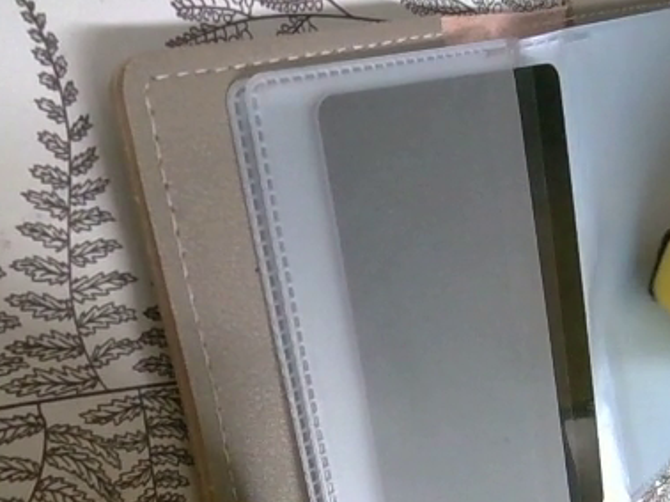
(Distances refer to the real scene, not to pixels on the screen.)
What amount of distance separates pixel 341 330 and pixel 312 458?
0.02 metres

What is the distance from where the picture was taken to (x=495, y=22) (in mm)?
130

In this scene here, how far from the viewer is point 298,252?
0.09 meters

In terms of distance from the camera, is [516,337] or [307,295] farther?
[516,337]

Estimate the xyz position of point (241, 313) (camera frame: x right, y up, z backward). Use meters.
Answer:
(-0.012, -0.008, -0.090)

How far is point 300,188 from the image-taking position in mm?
94

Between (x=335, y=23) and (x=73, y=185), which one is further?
(x=335, y=23)

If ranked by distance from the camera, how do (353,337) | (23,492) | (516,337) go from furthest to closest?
(516,337) > (353,337) > (23,492)

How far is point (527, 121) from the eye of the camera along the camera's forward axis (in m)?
0.12

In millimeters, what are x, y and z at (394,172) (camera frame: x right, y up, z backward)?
(8, 11, -104)

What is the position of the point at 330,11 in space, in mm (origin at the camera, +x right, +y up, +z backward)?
(-1, 37, -110)

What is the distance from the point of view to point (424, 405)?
0.11m

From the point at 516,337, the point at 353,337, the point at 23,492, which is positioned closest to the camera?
the point at 23,492

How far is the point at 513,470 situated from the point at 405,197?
0.174 feet

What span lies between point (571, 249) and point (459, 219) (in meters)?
0.03

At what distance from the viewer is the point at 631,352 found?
0.15m

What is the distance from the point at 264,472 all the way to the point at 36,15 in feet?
0.21

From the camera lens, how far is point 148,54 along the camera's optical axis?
0.290 feet

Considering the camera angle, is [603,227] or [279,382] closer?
[279,382]

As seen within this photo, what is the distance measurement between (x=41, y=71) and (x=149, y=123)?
1.4 centimetres

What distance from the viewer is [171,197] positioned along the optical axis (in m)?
0.09

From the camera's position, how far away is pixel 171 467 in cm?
9.0

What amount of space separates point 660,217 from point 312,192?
3.71 inches
